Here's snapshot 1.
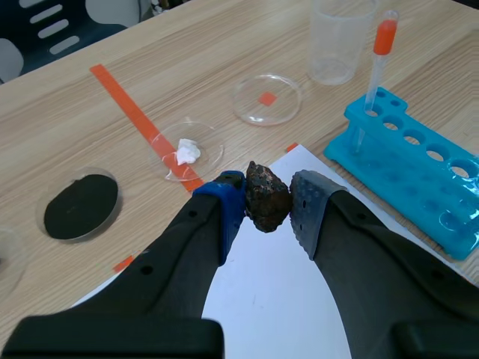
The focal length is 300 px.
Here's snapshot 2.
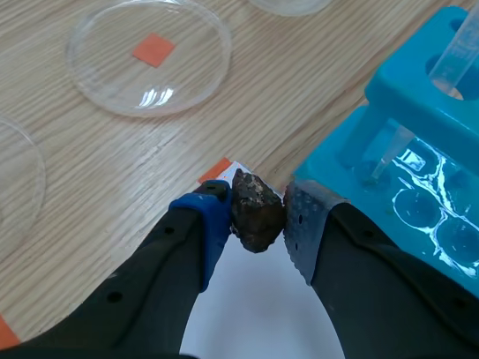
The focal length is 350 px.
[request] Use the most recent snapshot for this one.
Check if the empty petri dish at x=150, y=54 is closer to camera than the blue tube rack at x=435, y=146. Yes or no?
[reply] no
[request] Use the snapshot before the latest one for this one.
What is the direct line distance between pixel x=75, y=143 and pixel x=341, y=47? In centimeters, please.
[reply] 34.8
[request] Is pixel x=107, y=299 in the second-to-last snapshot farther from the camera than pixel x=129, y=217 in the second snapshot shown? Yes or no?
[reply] no
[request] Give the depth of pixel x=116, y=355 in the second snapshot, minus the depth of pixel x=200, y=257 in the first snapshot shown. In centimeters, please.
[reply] -4.6
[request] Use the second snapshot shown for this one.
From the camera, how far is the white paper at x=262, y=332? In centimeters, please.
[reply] 13.3
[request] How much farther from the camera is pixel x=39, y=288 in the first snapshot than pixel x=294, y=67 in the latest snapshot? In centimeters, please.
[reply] 6.8
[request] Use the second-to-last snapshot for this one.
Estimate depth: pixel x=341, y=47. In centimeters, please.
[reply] 34.9
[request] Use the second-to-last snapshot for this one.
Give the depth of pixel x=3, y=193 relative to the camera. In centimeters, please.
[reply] 33.3
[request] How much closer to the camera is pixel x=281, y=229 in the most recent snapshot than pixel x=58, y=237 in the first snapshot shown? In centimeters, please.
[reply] 15.7
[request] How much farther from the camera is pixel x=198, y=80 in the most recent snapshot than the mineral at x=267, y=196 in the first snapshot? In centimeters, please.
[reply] 6.4
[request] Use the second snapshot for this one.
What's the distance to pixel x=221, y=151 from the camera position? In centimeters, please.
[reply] 17.2
